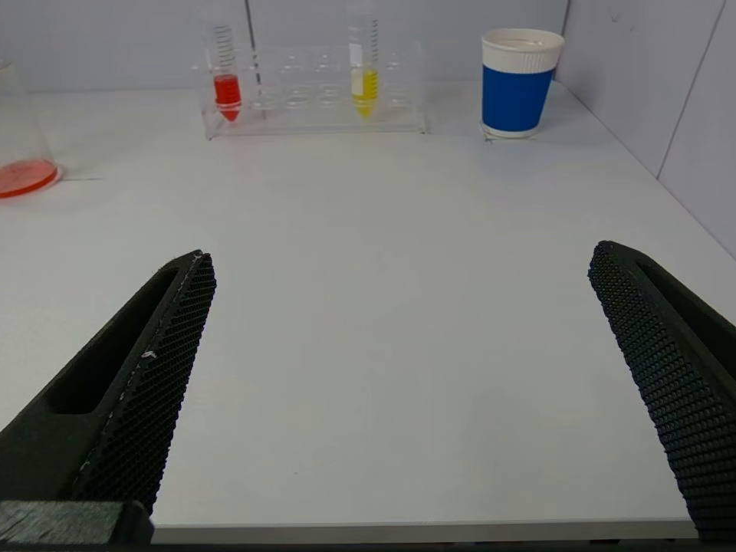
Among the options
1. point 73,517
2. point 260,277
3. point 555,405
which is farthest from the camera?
point 260,277

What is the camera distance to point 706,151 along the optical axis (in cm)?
37.7

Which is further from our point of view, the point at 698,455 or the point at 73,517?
the point at 698,455

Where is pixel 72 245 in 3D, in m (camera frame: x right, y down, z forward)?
(-0.229, -0.023, 0.382)

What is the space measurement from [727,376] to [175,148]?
1.747ft

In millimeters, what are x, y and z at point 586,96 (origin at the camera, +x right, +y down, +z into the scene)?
(254, -208, 582)

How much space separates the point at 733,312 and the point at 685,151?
0.514ft

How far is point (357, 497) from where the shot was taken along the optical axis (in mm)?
219

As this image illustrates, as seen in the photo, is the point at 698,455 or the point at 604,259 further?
the point at 604,259

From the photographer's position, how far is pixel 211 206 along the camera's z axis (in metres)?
0.42

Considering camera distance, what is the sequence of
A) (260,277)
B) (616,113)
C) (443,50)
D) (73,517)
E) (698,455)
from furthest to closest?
(443,50) → (616,113) → (260,277) → (698,455) → (73,517)

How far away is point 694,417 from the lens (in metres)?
0.08

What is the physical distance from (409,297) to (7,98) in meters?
0.37

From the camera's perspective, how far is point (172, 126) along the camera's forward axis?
566mm

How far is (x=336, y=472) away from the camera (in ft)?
0.75

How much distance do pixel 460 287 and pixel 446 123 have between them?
0.28 metres

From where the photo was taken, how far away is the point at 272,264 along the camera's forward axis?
1.176 ft

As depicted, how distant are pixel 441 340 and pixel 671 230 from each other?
0.722 ft

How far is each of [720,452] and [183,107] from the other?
0.65 meters

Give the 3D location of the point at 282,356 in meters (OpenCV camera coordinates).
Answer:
(-0.049, 0.046, 0.287)

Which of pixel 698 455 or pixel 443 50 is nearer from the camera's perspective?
pixel 698 455

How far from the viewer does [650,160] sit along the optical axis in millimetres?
454

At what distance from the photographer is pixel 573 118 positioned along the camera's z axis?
21.97 inches
